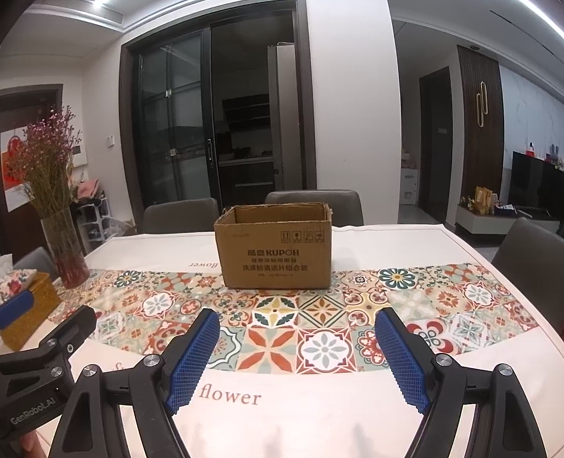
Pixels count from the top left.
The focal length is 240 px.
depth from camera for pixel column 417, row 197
Maybe 339 cm.
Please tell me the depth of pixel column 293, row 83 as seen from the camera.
Around 153 cm.
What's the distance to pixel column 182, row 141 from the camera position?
Around 168 cm.
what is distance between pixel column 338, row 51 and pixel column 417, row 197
It's about 289 cm.
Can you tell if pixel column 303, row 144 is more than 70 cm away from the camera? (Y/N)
Y.
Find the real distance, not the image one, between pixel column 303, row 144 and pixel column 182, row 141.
My estimate is 94 cm.
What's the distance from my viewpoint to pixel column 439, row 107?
Estimated at 255 cm.
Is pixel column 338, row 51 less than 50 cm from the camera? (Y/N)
N.
